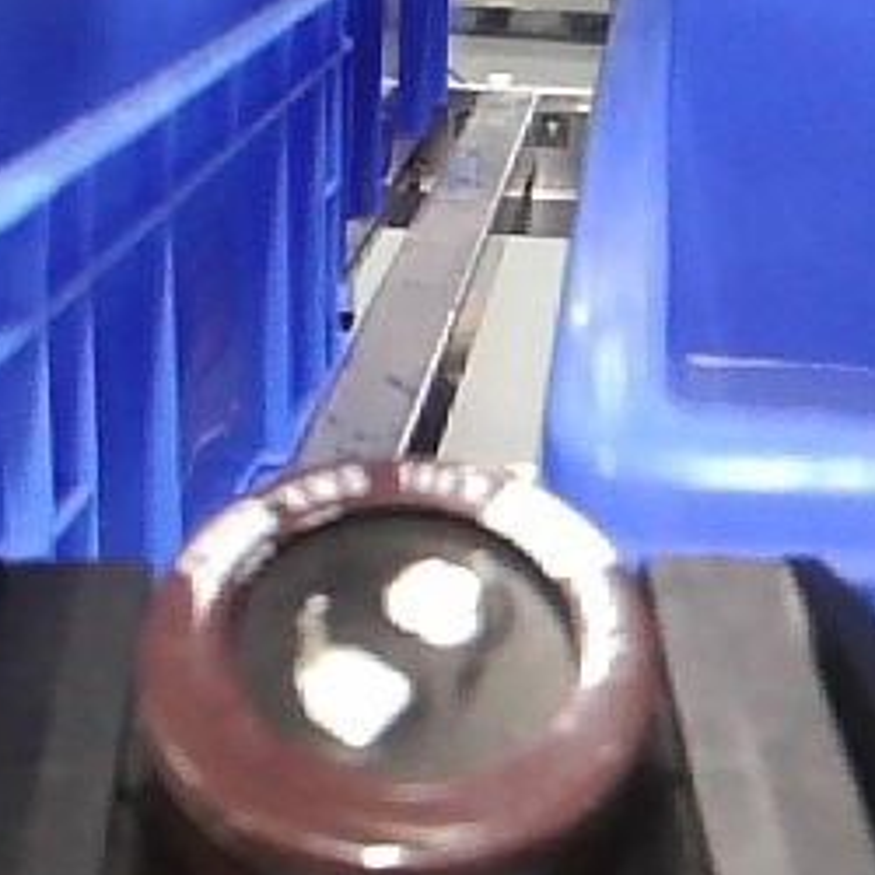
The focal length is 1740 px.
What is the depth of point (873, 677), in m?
0.095
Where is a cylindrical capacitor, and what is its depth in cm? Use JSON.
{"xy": [397, 652], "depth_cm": 9.7}
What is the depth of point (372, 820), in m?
0.087
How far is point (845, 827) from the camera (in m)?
0.088
